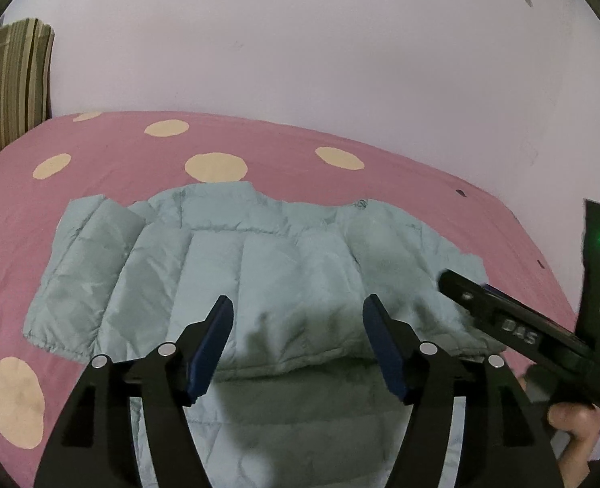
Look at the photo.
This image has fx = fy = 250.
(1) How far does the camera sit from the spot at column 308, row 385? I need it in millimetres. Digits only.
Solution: 172
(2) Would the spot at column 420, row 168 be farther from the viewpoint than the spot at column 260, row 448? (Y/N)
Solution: Y
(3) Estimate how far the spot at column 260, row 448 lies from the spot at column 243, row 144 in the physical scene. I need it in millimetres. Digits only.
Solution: 498
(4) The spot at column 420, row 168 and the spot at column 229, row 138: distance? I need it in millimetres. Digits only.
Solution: 529
